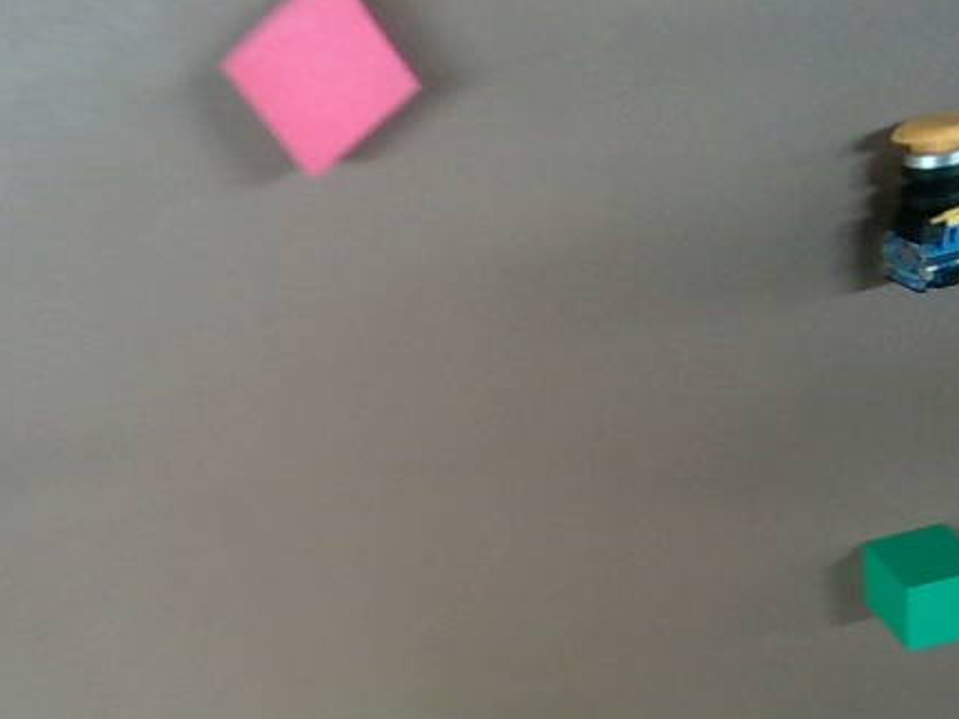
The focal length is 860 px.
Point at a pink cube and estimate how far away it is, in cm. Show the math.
Position in the image: (318, 72)
Endpoints: (273, 10), (370, 132)
Apparent span = sqrt((370 - 273)^2 + (132 - 10)^2) = 156 px
Actual span: about 6.1 cm
Distance from the camera = focal length * actual span / apparent span = 860 * 6.1 / 156 = 33.6 cm
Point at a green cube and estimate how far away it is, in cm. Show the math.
Position in the image: (931, 586)
Endpoints: (917, 531), (942, 642)
Apparent span = sqrt((942 - 917)^2 + (642 - 531)^2) = 114 px
Actual span: about 6.7 cm
Distance from the camera = focal length * actual span / apparent span = 860 * 6.7 / 114 = 50.5 cm
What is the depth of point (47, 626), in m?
0.56
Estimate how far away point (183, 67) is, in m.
0.41
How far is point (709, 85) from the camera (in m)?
0.41
